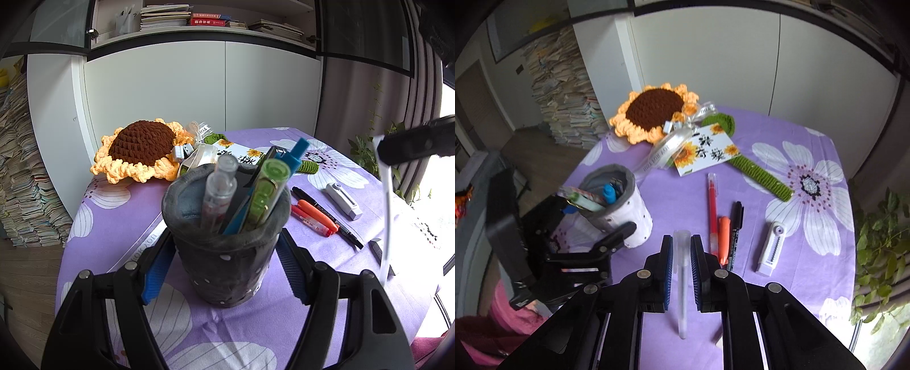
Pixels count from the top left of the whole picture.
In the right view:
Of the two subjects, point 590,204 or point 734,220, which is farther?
point 734,220

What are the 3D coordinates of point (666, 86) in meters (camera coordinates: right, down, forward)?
(-0.037, -0.278, 0.390)

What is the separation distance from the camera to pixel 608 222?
0.547 feet

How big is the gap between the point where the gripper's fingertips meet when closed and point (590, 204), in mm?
91

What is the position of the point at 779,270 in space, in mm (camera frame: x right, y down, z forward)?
(130, 101, 191)

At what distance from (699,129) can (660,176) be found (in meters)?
0.114

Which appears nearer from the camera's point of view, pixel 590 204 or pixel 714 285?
pixel 714 285

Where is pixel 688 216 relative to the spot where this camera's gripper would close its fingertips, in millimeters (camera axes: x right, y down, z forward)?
(11, -5, 125)

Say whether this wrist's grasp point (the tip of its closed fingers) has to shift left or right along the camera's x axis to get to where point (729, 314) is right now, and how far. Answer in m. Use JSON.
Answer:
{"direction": "right", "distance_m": 0.017}

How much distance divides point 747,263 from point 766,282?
38 mm

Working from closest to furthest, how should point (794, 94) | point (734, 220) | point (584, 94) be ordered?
point (734, 220) → point (794, 94) → point (584, 94)

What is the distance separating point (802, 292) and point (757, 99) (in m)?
0.616

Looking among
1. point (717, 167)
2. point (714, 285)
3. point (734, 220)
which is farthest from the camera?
point (717, 167)

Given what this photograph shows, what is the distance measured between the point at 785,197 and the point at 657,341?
0.272 meters

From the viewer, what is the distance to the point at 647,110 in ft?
1.056

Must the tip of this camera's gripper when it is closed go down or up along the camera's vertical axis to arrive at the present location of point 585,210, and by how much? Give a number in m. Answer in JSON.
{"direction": "up", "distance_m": 0.021}

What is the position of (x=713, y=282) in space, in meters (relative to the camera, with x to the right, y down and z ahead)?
(0.016, 0.042, 0.076)

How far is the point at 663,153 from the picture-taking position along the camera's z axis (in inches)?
10.86

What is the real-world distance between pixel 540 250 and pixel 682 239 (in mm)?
142

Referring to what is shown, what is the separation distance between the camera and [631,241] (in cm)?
21.9

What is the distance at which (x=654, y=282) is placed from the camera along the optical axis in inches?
3.03

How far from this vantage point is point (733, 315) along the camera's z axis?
5.1 cm

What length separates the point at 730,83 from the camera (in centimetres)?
52.3

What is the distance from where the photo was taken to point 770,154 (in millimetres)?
307

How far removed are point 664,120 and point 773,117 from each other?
0.926ft

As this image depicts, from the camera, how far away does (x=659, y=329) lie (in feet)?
0.550
